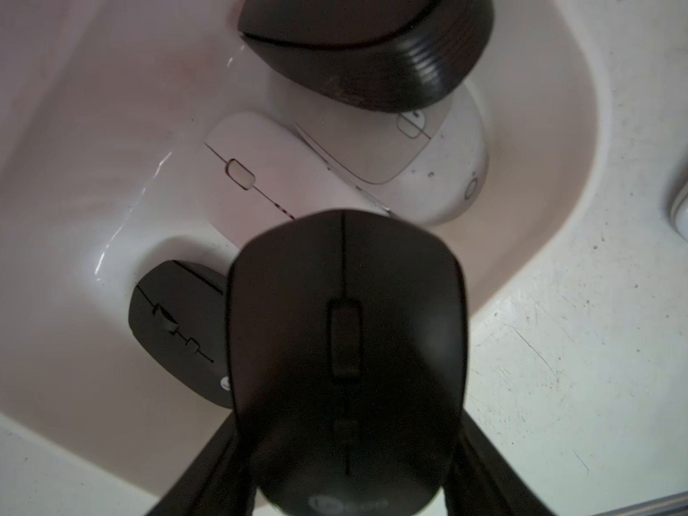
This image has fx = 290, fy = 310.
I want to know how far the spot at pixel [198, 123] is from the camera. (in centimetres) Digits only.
14.6
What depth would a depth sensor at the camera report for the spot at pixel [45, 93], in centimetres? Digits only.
8.9
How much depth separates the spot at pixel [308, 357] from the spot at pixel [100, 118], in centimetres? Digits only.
4.6
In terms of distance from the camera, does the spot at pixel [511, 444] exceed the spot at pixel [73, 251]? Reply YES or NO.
YES
